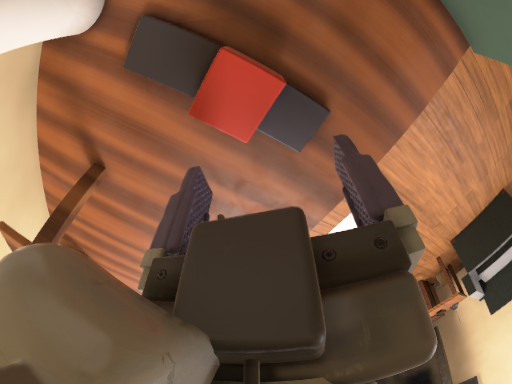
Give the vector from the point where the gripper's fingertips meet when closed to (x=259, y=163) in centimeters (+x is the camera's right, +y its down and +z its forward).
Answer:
(-0.5, -1.1, 6.7)

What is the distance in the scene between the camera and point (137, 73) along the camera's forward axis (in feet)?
0.498

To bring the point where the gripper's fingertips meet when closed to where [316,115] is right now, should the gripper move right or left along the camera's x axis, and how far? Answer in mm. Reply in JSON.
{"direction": "right", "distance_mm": 43}

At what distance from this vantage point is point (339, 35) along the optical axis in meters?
0.143

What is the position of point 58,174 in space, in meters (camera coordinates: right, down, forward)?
(-0.282, -0.025, 0.229)

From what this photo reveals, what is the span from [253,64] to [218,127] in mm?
52

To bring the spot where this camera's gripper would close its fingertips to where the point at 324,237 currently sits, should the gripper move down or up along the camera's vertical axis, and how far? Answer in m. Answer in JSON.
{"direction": "down", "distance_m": 0.033}

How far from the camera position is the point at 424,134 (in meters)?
1.051

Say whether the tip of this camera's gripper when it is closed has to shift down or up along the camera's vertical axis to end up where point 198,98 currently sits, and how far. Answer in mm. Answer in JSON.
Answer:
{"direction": "up", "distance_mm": 46}

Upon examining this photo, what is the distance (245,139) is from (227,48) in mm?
68

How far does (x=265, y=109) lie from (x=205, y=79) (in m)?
0.046

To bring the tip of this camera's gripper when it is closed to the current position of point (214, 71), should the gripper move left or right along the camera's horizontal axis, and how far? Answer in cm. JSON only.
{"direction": "left", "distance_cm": 3.6}

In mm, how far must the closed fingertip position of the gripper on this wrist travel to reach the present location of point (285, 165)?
72

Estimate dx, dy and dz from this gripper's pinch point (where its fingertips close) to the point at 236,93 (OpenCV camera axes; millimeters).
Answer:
(-22, -48, -17)

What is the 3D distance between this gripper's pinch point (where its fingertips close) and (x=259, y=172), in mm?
74

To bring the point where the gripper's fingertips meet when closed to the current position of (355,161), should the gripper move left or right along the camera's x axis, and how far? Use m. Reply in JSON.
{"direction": "right", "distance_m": 0.045}

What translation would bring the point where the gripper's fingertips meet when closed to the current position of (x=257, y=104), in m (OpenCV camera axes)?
(-0.008, -0.042, -0.012)

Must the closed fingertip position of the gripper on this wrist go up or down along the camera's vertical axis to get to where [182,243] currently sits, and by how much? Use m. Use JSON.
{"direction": "down", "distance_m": 0.045}

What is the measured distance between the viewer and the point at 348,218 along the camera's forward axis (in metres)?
1.482

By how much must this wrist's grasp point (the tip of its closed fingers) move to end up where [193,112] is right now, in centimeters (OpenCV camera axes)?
(-5.3, -3.8, -0.9)
